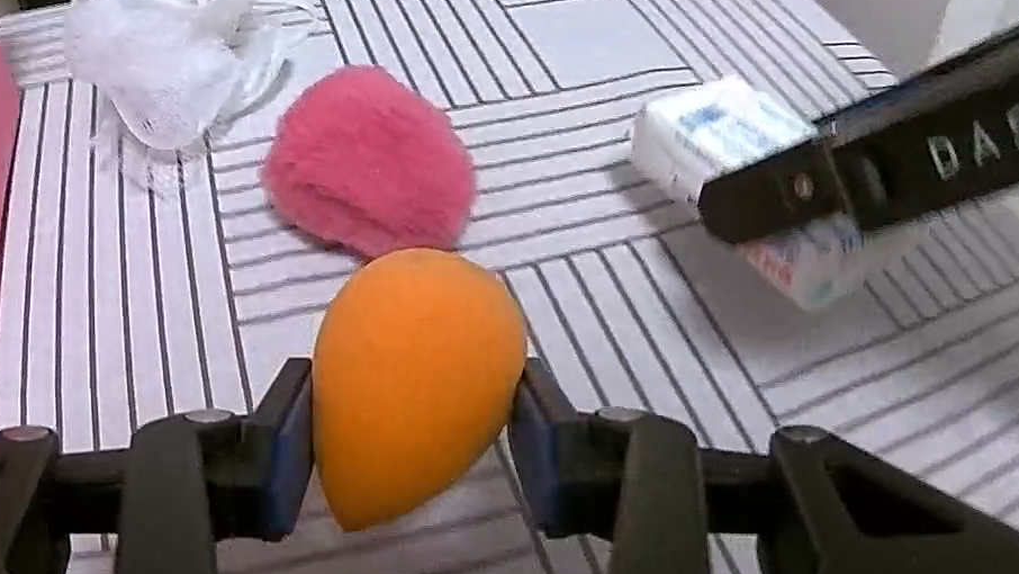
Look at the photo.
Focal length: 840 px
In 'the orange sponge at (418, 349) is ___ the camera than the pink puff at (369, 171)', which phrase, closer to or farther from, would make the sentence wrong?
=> Farther from.
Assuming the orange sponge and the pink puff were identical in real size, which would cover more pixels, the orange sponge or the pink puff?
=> The orange sponge.
